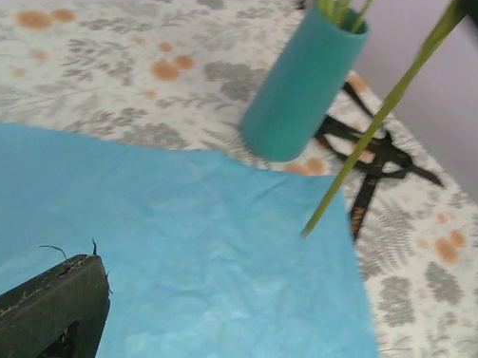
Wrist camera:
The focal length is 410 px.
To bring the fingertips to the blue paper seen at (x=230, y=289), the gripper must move 70 mm to the left, 258 mm down and 243 mm forward.
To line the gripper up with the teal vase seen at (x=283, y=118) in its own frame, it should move 18 mm to the left and 132 mm down.
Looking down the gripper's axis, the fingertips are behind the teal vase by 397 mm.
